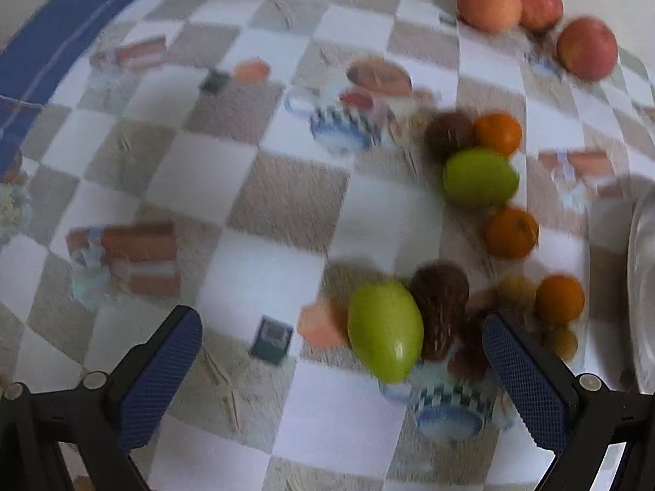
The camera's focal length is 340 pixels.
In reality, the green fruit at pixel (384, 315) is 3.7 centimeters wide.
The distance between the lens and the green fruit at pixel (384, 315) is 15.3 centimeters.
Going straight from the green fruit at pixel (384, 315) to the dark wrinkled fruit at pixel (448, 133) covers 12.5 centimeters.
